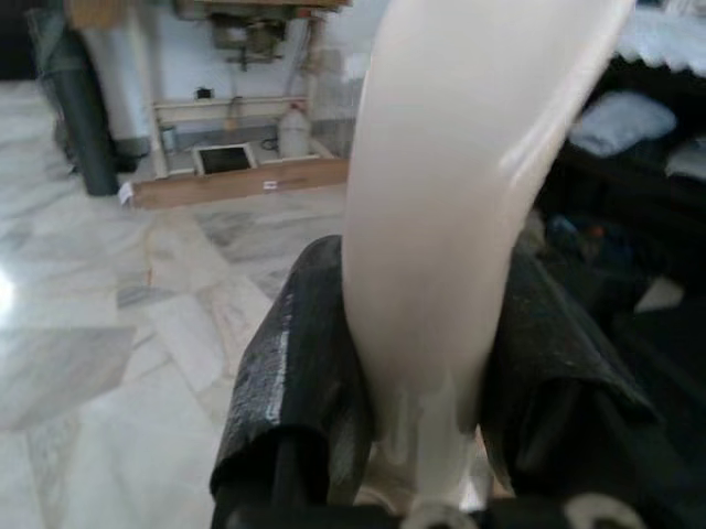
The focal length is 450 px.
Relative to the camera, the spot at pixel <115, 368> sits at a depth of 102.2 cm.
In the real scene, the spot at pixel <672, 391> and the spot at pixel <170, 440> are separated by 96.7 cm, point to point.
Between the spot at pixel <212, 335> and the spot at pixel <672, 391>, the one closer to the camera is the spot at pixel <672, 391>.
